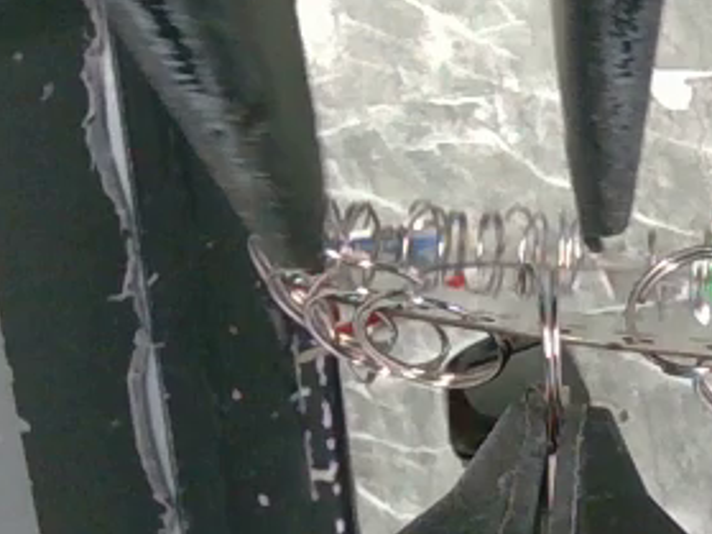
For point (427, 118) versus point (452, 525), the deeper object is point (427, 118).
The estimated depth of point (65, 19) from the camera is 416 mm.
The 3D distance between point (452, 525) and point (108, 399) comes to 351 mm.
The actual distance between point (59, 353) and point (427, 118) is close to 160 mm.
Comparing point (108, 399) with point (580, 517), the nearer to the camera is point (580, 517).
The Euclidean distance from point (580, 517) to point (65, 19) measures 357 mm.
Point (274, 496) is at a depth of 427 mm.
